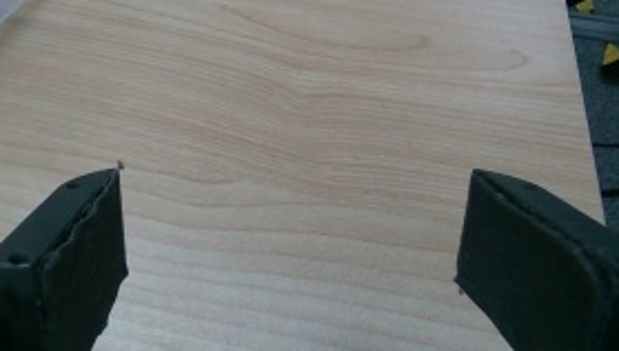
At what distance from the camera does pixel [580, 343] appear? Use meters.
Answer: 0.074
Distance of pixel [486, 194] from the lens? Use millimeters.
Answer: 93
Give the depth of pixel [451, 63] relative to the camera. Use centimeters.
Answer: 21.9
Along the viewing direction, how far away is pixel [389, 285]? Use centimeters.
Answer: 15.9
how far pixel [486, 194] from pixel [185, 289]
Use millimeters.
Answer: 99
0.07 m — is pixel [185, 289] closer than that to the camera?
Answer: nope
